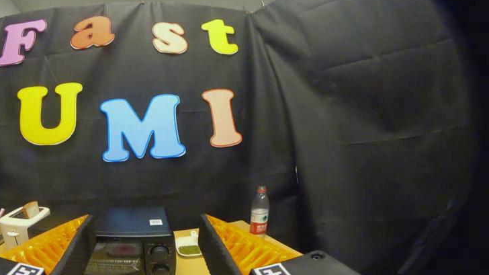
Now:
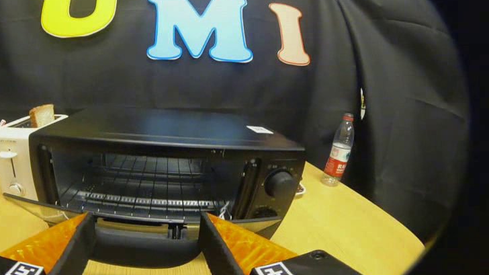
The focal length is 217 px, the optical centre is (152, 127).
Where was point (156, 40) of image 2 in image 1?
[108, 146]
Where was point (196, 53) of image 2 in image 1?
[140, 154]
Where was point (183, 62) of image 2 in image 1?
[131, 162]
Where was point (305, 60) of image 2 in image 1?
[236, 139]
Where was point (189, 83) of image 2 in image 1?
[137, 177]
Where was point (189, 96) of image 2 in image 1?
[138, 187]
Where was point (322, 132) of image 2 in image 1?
hidden
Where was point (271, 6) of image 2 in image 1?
[204, 95]
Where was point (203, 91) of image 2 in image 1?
[148, 182]
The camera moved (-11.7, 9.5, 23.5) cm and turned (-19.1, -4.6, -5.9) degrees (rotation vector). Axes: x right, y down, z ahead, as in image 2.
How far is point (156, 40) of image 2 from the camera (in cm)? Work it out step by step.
Same point in image 1: (108, 146)
Lens distortion: too large to triangulate
Depth ≈ 63.2 cm
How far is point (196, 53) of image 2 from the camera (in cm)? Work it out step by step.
Same point in image 1: (140, 154)
Lens distortion: too large to triangulate
Depth ≈ 64.1 cm
